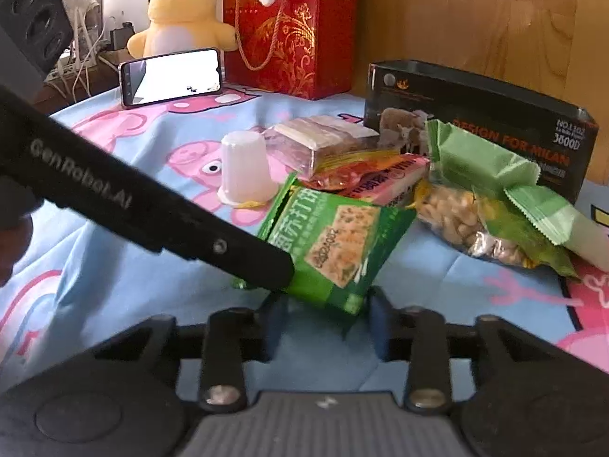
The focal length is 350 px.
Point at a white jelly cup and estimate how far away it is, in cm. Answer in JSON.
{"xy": [245, 172], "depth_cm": 23.1}
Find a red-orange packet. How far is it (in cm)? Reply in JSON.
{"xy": [338, 176], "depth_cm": 22.2}
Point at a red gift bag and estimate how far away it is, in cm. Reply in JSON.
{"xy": [292, 33], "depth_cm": 45.4}
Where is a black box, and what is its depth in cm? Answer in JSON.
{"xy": [479, 123], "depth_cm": 24.6}
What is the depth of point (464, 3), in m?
0.383
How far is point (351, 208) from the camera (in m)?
0.155
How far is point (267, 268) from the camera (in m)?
0.124
